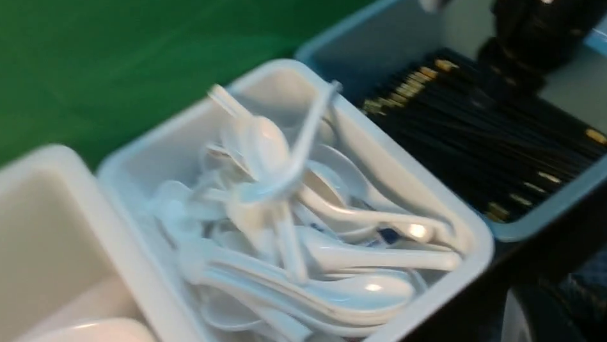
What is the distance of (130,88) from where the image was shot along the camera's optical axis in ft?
1.752

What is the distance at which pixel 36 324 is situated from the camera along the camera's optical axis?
1.843ft

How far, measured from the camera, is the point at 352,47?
0.636 metres

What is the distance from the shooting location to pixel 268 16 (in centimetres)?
57.5

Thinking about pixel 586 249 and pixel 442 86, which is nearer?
pixel 586 249

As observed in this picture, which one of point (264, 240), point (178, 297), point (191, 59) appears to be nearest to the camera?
point (178, 297)

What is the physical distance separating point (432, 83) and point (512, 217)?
20.7cm

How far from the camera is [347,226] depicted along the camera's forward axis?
1.574ft

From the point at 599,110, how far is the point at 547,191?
9.8cm

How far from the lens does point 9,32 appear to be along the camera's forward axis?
452 millimetres

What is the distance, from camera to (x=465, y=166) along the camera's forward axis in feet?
1.906

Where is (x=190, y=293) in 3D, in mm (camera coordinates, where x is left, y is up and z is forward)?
(88, -95, 453)

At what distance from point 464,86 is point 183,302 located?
416 mm

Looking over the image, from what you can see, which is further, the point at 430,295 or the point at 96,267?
the point at 96,267

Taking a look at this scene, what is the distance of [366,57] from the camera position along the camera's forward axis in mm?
655

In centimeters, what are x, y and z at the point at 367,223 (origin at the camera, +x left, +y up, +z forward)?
(-5.3, -4.4, 47.4)

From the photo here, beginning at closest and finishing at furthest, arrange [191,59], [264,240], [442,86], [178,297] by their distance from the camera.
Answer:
[178,297], [264,240], [191,59], [442,86]

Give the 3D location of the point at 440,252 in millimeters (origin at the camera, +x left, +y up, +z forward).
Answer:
(-107, -63, 446)

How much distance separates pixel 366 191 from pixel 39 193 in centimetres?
27.5

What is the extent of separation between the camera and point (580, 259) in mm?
498

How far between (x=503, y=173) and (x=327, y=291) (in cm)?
23.6

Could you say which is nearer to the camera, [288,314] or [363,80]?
[288,314]

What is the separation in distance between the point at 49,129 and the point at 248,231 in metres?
0.195
